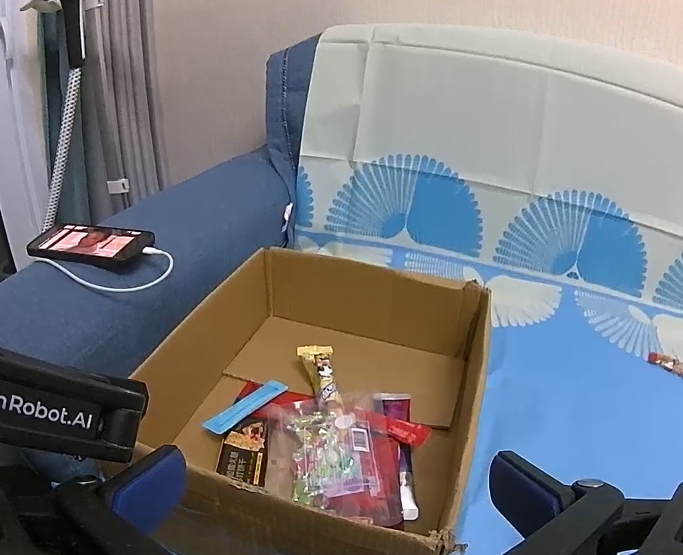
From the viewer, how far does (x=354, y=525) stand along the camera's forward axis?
266 mm

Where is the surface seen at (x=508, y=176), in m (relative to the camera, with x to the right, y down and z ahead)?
(0.275, -0.173, 0.757)

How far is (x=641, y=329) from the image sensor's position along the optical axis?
0.664 meters

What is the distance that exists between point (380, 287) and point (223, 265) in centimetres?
22.5

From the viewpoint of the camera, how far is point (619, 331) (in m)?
0.662

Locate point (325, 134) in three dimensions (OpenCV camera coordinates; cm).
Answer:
(-2.8, -25.2, 82.4)

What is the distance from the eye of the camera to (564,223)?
74.5cm

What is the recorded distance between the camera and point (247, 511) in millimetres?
294

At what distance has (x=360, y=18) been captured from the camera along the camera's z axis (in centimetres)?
89.8

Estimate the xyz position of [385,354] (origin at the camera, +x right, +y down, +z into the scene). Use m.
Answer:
(0.054, 0.094, 0.583)

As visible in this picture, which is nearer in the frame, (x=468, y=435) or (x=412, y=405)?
(x=468, y=435)

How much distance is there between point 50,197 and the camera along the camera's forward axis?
0.815m

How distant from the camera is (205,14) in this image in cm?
100.2

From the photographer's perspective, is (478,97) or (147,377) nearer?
(147,377)

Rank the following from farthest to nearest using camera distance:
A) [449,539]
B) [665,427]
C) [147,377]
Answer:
[665,427]
[147,377]
[449,539]

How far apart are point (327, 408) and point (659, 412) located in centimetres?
42.9

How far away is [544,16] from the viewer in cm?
76.9

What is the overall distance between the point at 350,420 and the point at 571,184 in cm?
55.2

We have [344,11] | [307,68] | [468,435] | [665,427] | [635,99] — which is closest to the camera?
[468,435]

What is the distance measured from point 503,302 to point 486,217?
0.491 feet

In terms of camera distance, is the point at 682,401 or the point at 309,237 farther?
the point at 309,237

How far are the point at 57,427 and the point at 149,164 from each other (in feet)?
3.819

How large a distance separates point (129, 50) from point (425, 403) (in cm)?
102.7
